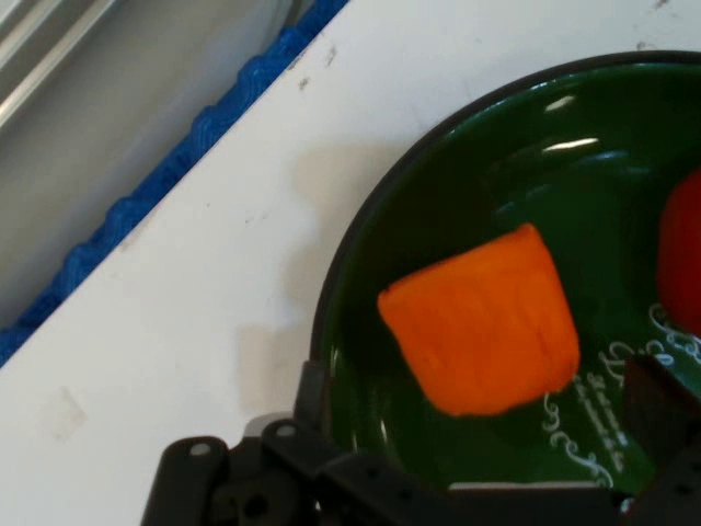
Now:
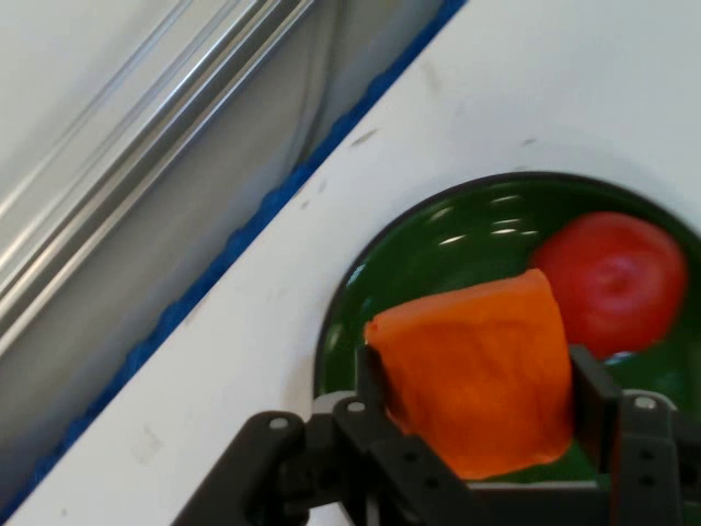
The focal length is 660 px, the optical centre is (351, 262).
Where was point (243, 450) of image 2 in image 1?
on the gripper
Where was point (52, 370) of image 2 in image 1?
out of view
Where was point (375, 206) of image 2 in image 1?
[411, 92]
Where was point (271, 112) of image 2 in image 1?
out of view
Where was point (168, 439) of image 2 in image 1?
[96, 411]
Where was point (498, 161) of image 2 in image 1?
[612, 31]
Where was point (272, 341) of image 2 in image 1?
[247, 284]
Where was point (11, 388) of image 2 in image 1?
out of view
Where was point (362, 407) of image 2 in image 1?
on the gripper
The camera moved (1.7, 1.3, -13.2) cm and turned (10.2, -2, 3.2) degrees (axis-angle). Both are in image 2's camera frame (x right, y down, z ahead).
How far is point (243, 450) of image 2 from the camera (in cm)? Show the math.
Same point in image 1: it moves with the camera, so can't triangulate
Estimated depth ≈ 12.2 cm
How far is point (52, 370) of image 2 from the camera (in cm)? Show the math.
Same point in image 1: out of view, so can't triangulate
Estimated depth ≈ 62.5 cm
